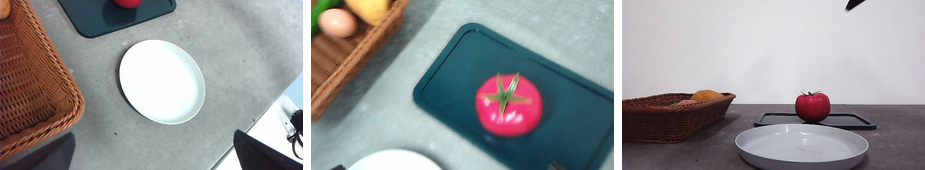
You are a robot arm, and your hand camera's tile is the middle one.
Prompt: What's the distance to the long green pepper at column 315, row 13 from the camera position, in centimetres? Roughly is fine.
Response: It's about 43 centimetres away.

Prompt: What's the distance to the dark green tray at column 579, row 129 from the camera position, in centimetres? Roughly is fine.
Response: It's about 36 centimetres away.

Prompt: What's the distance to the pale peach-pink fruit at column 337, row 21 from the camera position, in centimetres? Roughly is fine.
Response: It's about 41 centimetres away.

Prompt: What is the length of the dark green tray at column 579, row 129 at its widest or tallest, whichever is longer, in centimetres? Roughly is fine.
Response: Best guess, 26 centimetres.

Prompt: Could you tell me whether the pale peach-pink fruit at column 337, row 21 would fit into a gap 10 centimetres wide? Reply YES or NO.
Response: YES

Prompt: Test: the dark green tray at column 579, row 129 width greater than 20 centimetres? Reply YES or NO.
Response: NO

